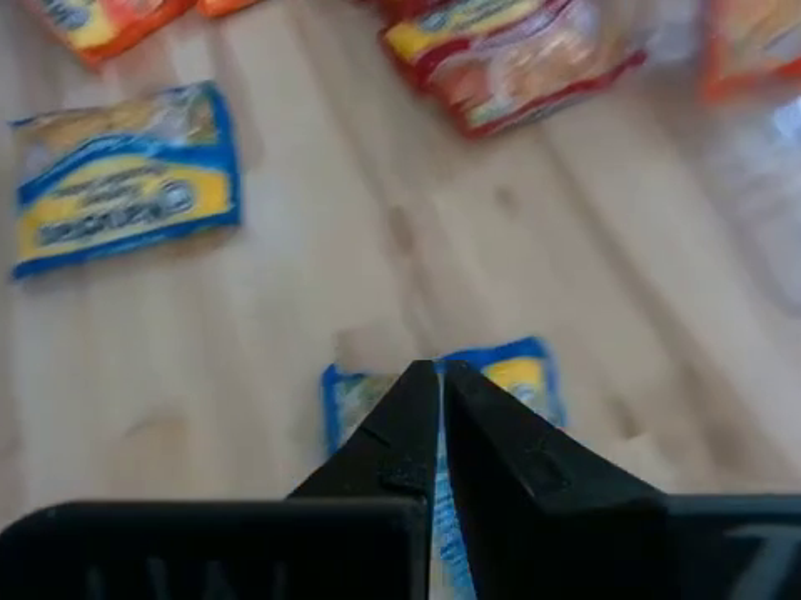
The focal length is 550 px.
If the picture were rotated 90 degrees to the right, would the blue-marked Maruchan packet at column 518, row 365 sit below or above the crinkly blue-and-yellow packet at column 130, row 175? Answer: below
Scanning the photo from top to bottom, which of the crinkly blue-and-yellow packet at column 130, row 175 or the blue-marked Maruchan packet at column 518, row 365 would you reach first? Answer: the crinkly blue-and-yellow packet
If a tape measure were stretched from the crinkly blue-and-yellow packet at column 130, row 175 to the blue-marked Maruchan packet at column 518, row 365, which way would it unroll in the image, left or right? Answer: right
